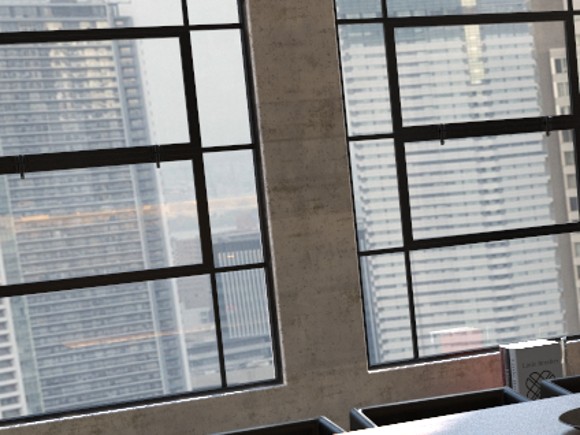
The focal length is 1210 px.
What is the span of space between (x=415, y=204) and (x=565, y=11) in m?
1.46

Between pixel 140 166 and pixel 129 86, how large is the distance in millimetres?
401

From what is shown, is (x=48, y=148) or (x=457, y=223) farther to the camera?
(x=457, y=223)

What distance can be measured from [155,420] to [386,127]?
1.99 metres

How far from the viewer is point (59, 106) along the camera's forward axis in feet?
20.2

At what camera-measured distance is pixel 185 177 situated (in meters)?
6.33

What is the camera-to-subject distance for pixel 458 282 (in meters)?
6.76

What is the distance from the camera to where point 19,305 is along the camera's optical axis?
6.09 m

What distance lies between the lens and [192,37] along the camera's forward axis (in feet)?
20.8

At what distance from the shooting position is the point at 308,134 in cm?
644

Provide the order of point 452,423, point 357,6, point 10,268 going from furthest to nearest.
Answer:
point 357,6, point 10,268, point 452,423

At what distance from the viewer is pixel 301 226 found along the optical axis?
643cm

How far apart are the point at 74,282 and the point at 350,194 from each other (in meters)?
1.50

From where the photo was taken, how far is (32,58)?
613 centimetres

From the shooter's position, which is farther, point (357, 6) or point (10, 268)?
point (357, 6)

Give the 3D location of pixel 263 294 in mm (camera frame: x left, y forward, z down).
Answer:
(138, 6439, 409)

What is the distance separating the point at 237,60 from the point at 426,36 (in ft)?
3.54

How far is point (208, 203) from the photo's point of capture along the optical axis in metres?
6.36

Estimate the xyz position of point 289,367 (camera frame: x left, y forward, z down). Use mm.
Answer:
(3, 6400, 791)

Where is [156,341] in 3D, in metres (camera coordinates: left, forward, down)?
(0.68, 6.28, 0.64)

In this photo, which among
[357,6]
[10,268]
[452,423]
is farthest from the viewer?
[357,6]

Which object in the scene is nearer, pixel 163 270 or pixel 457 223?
pixel 163 270

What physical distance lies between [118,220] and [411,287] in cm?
163
